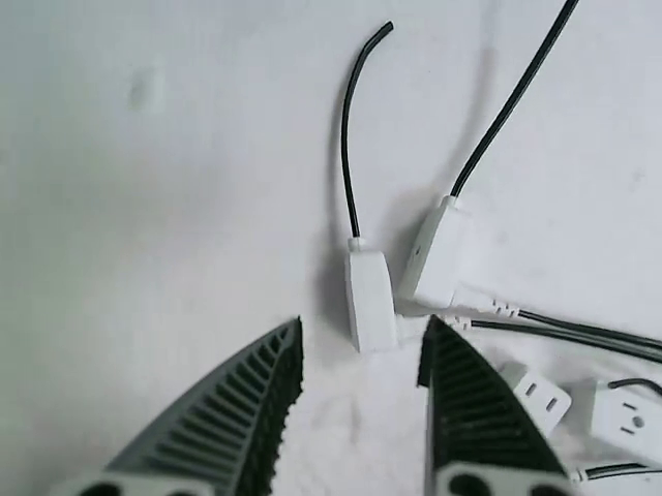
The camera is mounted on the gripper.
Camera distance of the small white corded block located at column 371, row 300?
22cm
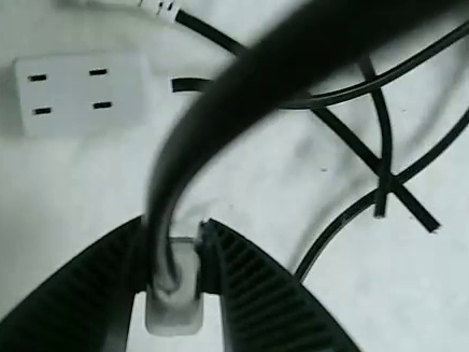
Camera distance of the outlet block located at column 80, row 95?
19cm
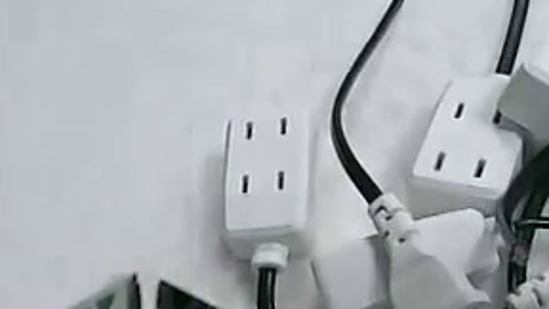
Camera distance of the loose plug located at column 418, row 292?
23cm
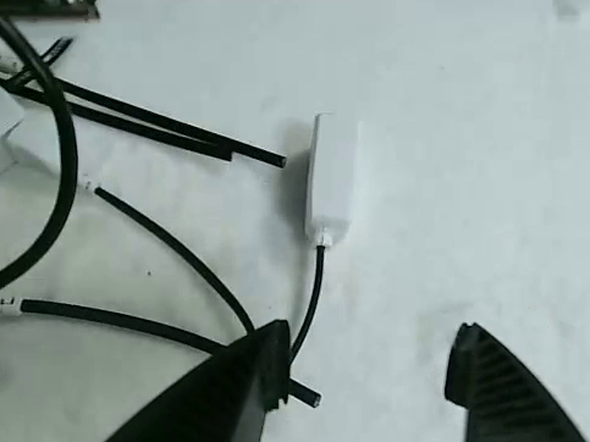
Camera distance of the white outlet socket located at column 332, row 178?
22cm
